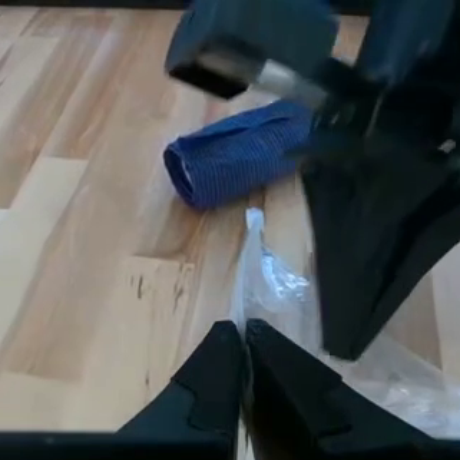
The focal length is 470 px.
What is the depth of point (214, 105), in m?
0.364
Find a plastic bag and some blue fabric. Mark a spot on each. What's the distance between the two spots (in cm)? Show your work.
Plastic bag: at (391, 377), depth ≈ 22.3 cm
Blue fabric: at (227, 159), depth ≈ 27.2 cm
Gap in the image plane ≈ 13.8 cm
Depth gap = 27.2 − 22.3 = 4.9 cm
Distance = √(gap in the image plane² + depth gap²) = √(13.8² + 4.9²) = 14.6 cm
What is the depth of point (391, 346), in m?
0.234
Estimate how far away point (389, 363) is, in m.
0.228
